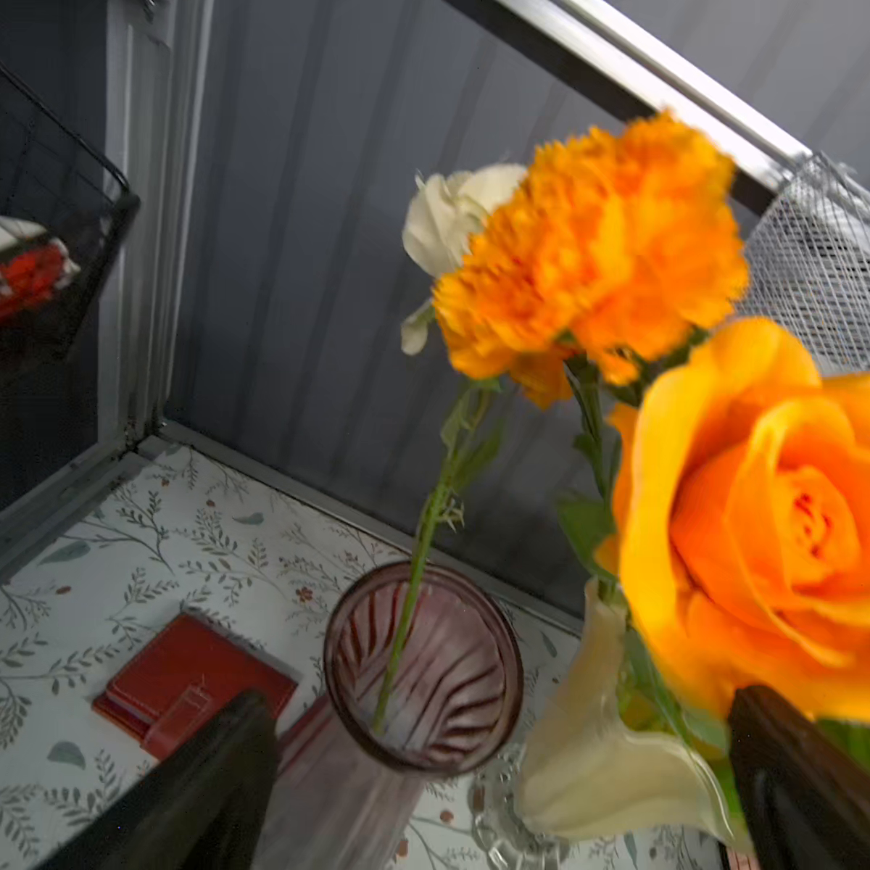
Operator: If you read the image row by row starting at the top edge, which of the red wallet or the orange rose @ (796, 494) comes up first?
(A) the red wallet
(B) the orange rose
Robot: (B) the orange rose
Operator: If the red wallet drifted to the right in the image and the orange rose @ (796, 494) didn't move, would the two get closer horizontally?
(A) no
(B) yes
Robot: (B) yes
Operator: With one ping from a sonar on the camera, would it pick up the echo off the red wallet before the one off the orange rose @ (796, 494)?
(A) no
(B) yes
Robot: (A) no
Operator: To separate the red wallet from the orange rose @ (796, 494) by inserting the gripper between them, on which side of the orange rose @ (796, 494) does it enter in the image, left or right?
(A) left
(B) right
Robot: (A) left
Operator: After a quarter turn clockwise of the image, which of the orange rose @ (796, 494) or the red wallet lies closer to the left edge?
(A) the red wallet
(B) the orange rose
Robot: (A) the red wallet
